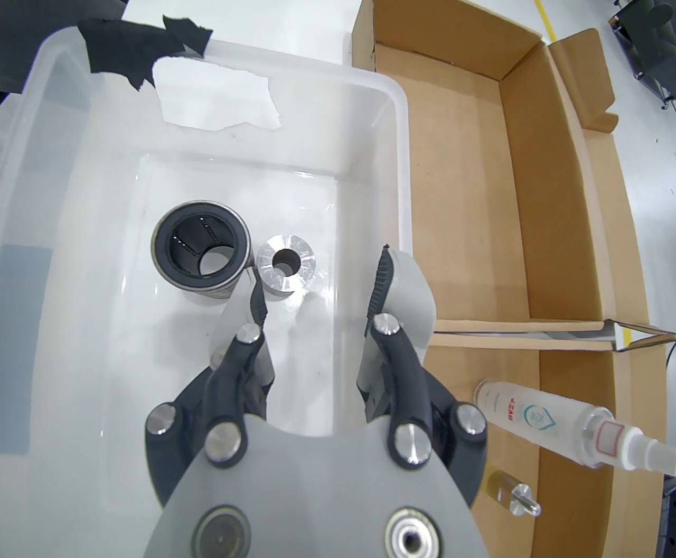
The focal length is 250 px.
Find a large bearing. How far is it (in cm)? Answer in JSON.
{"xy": [198, 235], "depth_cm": 16.3}
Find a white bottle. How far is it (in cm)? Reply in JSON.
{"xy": [585, 433], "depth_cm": 14.3}
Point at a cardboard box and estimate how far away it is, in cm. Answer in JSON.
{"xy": [524, 225], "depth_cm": 27.2}
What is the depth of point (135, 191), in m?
0.20
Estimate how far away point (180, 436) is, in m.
0.07
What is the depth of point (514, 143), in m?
0.29
